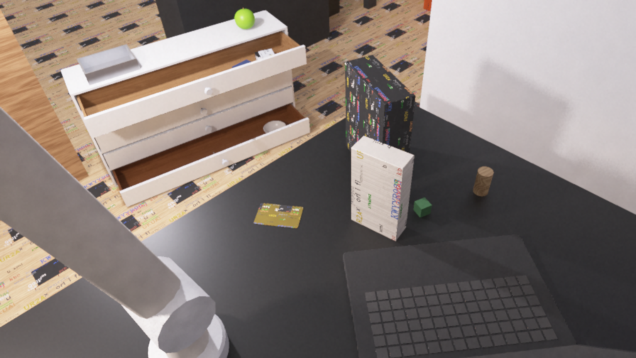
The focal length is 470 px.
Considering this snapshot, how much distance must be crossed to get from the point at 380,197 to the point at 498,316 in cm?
25.6

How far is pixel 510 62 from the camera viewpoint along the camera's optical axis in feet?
3.505

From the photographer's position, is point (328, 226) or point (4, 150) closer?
point (4, 150)

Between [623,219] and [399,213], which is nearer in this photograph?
[399,213]

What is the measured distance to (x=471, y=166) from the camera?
3.169 feet

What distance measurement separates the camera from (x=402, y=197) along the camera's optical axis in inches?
30.14

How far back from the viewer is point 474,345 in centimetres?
67.2

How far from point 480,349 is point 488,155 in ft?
1.484

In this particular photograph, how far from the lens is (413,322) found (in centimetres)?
70.3

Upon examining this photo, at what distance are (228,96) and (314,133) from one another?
0.418 m

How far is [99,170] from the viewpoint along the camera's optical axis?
6.542ft

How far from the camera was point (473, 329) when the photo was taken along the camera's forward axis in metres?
0.691

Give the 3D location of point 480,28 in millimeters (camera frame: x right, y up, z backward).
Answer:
(377, 351, -1083)

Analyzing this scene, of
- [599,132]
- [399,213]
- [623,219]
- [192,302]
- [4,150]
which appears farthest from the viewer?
[599,132]

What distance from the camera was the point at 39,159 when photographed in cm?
37.6

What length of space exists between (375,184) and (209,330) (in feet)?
1.130

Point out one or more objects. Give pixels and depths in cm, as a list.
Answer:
- box (377, 104): 81.1 cm
- cylinder (483, 181): 87.8 cm
- card (278, 215): 89.3 cm

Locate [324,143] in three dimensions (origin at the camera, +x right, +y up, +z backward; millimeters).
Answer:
(14, 79, -1045)
